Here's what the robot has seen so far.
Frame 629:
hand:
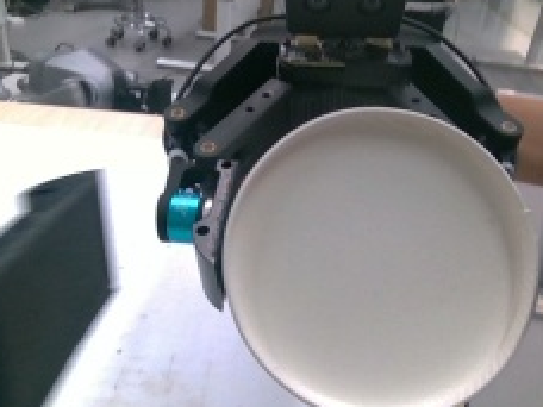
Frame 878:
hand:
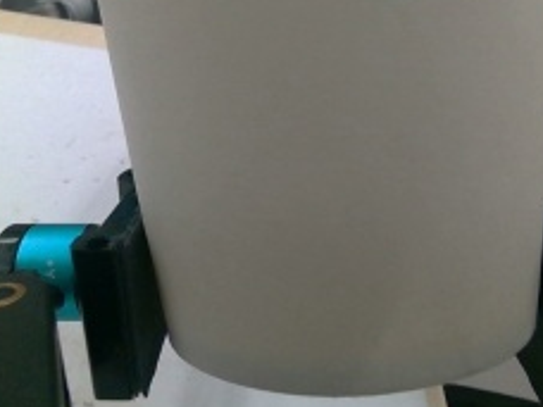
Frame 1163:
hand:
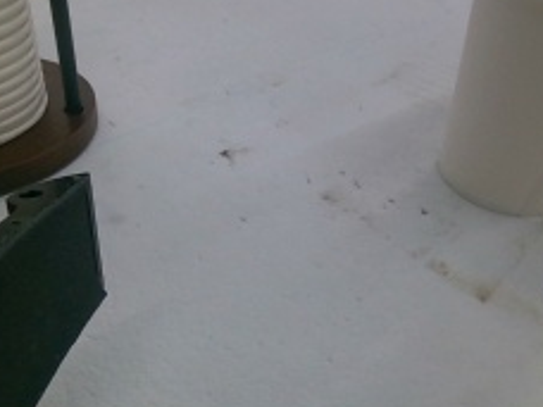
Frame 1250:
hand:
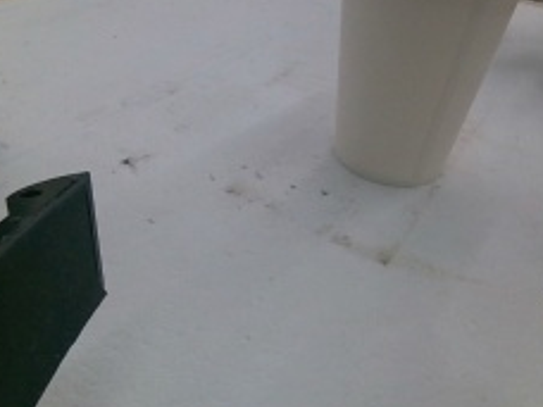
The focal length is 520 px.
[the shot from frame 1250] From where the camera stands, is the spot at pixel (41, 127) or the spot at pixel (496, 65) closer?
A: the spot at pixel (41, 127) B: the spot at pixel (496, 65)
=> A
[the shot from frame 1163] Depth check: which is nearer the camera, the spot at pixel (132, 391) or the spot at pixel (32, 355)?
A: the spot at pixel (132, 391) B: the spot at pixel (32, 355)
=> B
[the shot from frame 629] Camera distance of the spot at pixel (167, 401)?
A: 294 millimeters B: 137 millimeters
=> A
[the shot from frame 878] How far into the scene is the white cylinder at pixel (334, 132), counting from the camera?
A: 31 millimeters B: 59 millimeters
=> B
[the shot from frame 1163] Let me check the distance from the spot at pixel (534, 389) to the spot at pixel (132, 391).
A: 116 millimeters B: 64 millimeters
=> A
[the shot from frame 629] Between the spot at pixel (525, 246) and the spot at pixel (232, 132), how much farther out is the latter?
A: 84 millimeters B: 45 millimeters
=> A
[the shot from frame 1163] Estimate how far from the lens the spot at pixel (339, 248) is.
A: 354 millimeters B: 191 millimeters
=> B
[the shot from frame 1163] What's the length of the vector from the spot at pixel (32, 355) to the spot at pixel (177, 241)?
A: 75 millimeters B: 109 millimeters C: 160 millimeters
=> B
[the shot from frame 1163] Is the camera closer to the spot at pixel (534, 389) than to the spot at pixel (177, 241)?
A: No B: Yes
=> B
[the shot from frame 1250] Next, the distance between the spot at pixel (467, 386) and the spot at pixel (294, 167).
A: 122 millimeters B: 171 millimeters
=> A
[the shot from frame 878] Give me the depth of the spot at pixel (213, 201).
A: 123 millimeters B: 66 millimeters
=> B
